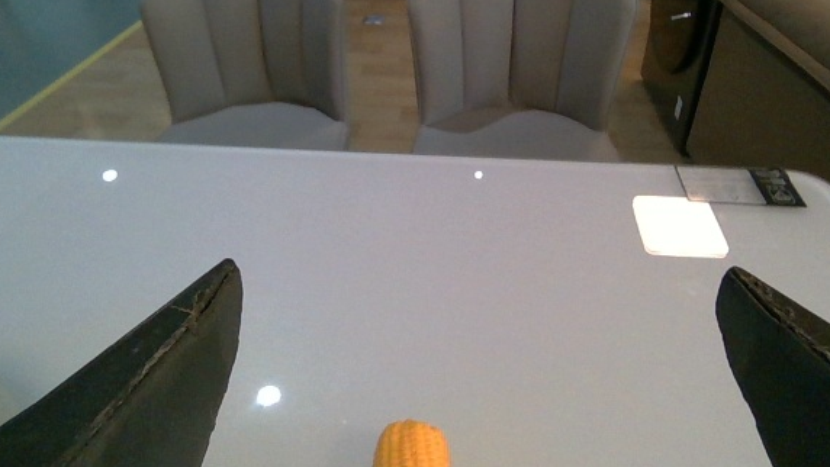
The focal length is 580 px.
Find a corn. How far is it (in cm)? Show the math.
Pixel: (412, 459)
Endpoints: (375, 457), (449, 457)
Size in pixels = 449 − 375 = 74 px
Physical size ≈ 4.7 cm
Depth = focal length × physical size / size in pixels = 580 × 4.7 / 74 = 36.8 cm
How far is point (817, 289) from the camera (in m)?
0.567
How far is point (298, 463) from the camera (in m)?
0.418
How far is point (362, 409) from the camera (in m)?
0.456
